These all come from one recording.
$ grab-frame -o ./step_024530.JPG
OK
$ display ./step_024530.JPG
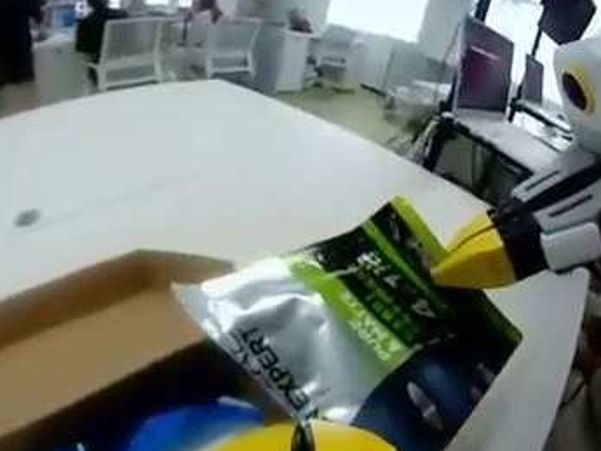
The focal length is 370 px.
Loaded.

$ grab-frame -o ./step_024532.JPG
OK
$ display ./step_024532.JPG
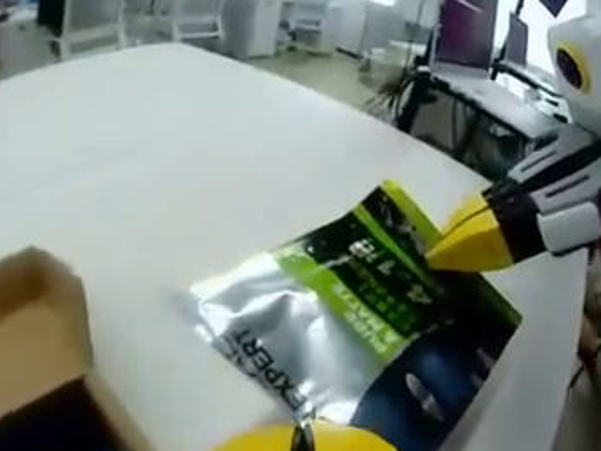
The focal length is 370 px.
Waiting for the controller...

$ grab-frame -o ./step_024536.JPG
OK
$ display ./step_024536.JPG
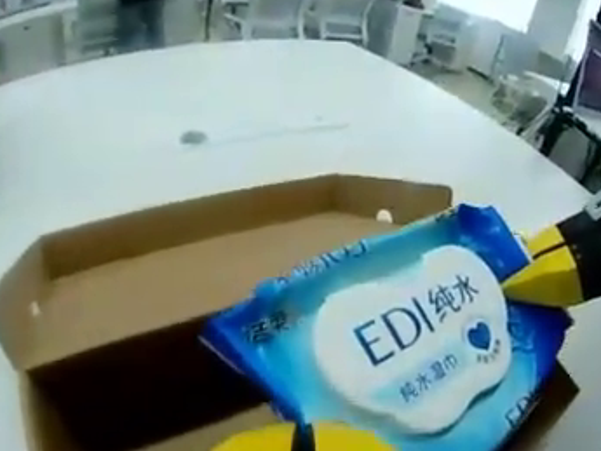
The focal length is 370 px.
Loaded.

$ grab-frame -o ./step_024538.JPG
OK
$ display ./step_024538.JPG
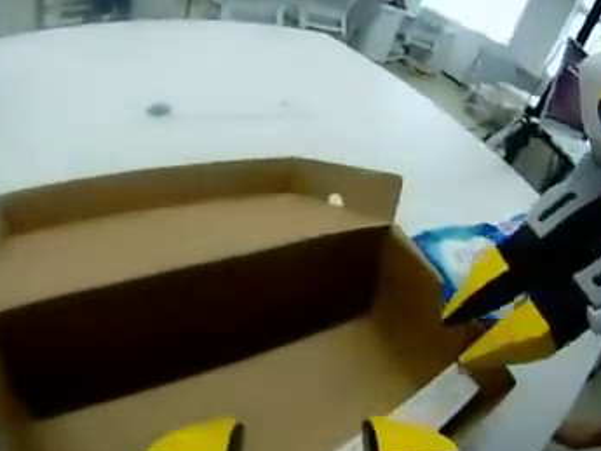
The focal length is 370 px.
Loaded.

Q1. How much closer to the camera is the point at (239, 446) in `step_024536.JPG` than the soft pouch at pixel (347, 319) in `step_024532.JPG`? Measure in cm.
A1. 6.7 cm.

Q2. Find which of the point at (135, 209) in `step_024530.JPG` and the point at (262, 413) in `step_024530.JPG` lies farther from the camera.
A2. The point at (135, 209) in `step_024530.JPG`.

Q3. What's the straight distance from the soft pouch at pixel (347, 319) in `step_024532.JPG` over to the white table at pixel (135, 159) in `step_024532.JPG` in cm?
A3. 37.0 cm.

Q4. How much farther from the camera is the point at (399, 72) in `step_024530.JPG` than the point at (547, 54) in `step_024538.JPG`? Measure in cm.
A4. 104.8 cm.

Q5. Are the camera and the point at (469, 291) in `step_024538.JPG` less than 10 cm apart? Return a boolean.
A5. False

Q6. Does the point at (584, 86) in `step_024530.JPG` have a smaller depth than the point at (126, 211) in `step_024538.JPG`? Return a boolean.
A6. True

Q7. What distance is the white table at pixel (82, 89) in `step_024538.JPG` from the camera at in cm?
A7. 48.8 cm.

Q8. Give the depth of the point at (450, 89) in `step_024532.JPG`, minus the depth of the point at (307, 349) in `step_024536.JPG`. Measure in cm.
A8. 50.6 cm.

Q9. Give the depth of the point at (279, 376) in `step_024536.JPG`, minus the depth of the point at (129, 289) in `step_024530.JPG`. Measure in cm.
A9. -19.2 cm.

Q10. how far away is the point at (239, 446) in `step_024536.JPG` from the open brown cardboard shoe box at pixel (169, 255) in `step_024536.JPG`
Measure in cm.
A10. 23.4 cm.

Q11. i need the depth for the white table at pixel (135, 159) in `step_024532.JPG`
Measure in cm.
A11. 41.9 cm.

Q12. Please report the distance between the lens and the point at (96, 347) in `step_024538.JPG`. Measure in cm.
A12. 19.0 cm.

